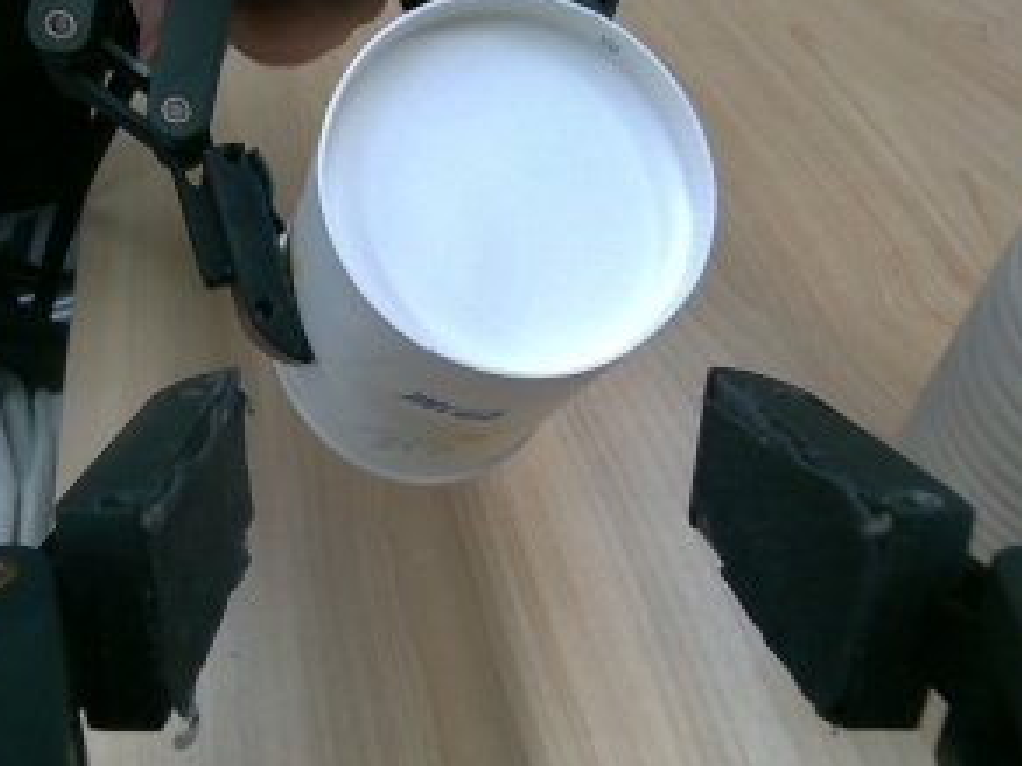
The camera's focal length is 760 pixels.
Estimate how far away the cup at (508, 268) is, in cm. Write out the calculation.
Physical span ≈ 5.7 cm
Edges: (336, 96), (606, 366)
Span in the image = sqrt((606 - 336)^2 + (366 - 96)^2) = 382 px
Distance from the camera = focal length * physical span / span in the image = 760 * 5.7 / 382 = 11.3 cm
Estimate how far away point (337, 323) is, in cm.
12.3
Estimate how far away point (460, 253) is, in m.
0.116
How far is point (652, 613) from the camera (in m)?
0.208
